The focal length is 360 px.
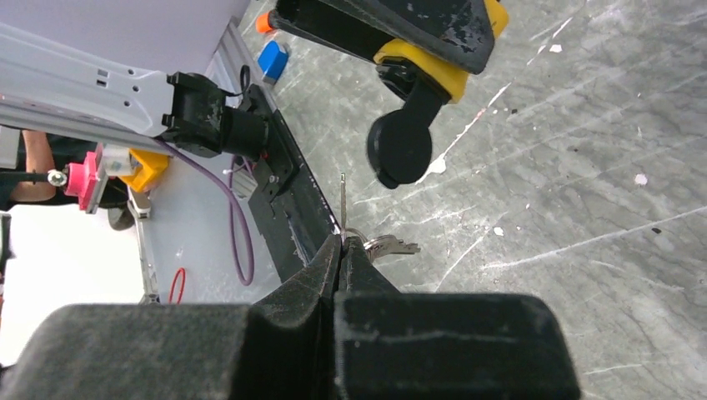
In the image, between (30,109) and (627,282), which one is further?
(30,109)

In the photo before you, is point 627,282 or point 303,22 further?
point 627,282

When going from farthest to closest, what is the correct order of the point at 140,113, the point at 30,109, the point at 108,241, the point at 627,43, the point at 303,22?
the point at 108,241
the point at 30,109
the point at 140,113
the point at 627,43
the point at 303,22

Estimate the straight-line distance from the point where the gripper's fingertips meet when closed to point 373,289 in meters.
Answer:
0.06

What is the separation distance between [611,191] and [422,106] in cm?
18.5

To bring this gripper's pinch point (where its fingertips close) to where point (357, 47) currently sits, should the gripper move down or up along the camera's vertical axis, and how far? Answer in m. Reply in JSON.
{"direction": "up", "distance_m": 0.084}

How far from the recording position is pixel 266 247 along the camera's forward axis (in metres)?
0.49

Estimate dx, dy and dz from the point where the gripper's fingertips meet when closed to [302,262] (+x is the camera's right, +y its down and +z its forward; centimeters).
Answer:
(-6.3, 5.7, 28.2)

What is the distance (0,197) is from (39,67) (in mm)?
1275

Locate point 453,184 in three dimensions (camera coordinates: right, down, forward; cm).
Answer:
(8.1, -1.2, 31.1)

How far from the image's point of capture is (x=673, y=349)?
202 mm

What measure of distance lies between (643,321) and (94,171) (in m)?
1.49

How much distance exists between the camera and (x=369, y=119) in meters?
0.39

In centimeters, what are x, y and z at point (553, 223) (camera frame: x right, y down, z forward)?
(13.6, 1.8, 25.3)

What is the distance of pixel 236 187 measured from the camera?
1.872 feet

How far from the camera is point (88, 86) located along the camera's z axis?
0.35m

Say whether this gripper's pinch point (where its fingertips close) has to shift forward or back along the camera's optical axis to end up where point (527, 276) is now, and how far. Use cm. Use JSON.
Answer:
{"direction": "forward", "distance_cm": 11.1}

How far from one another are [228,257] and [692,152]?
547 mm

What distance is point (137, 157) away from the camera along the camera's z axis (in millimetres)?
764

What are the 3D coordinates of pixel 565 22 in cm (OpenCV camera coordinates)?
(15.2, -13.0, 26.4)

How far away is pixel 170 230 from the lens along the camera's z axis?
75.0 centimetres

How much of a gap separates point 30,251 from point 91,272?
1.889 feet

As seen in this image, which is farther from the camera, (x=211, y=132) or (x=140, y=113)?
(x=211, y=132)

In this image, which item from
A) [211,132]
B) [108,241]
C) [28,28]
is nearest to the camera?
[211,132]

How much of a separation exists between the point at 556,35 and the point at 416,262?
212 mm

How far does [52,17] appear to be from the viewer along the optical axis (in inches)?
21.71

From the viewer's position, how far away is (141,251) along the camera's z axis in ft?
2.84
